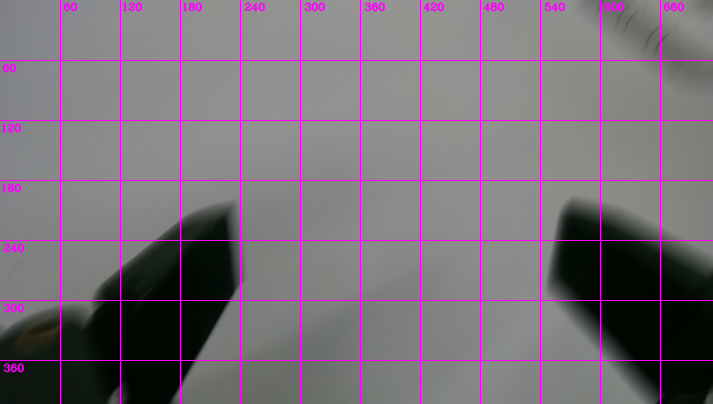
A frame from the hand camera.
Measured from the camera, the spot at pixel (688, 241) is 193 millimeters away.
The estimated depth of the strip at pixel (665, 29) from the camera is 316 millimeters.
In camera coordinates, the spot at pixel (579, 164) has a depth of 225 millimeters.
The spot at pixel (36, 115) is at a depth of 208 millimeters.
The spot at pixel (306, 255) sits 167 millimeters from the camera.
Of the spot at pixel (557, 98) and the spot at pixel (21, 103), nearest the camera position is the spot at pixel (21, 103).
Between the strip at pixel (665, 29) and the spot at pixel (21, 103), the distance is 486 millimeters.
